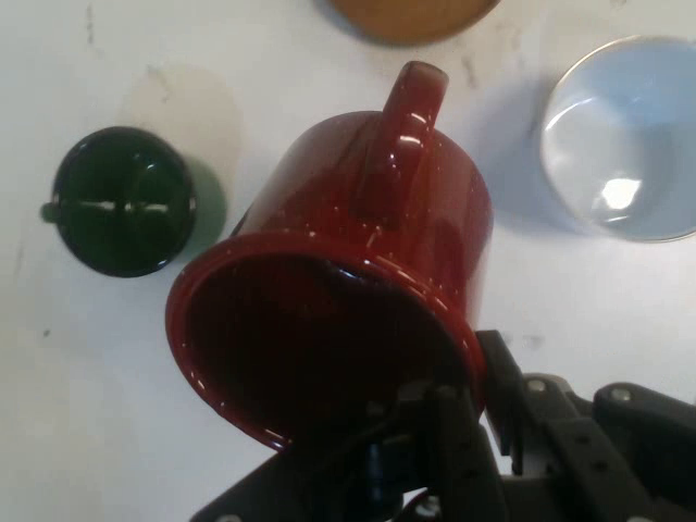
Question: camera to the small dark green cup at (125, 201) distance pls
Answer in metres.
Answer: Roughly 0.435 metres from the viewpoint.

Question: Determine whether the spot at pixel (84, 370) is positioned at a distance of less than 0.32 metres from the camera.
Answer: no

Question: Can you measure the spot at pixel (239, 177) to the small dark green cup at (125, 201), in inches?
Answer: roughly 3.0 inches

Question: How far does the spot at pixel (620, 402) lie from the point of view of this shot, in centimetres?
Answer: About 13.9 centimetres from the camera.

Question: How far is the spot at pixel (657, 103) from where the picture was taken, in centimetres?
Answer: Roughly 37.6 centimetres.

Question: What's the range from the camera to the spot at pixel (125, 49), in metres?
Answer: Approximately 0.445 metres.

